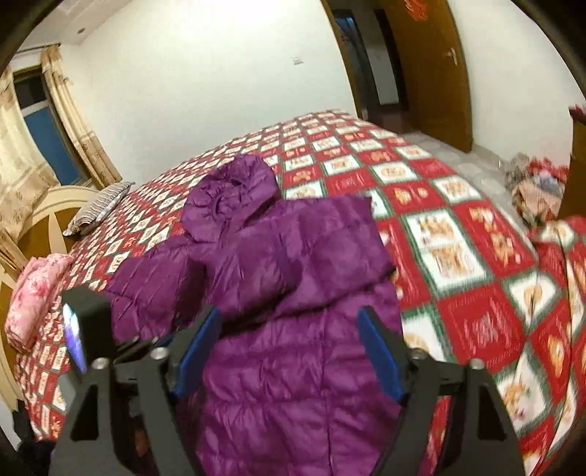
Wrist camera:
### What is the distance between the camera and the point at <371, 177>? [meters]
0.413 m

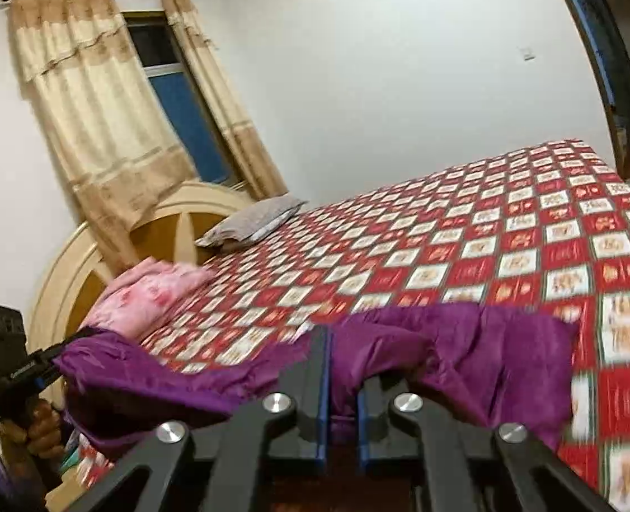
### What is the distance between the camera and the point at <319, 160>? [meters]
2.708 m

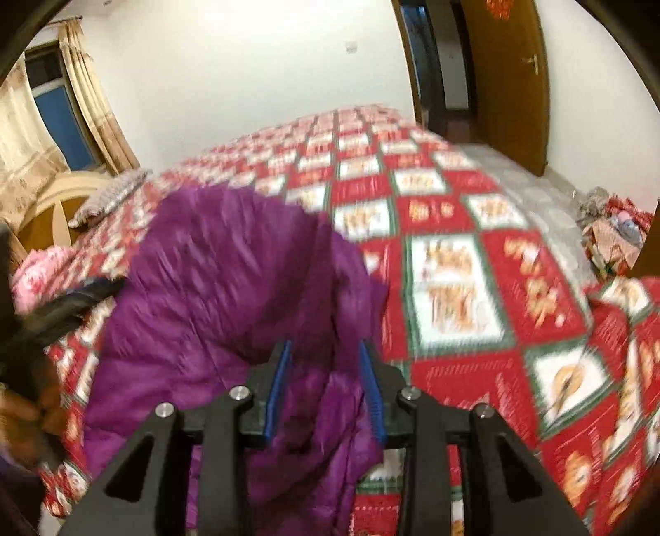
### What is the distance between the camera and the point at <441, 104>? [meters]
2.795 m

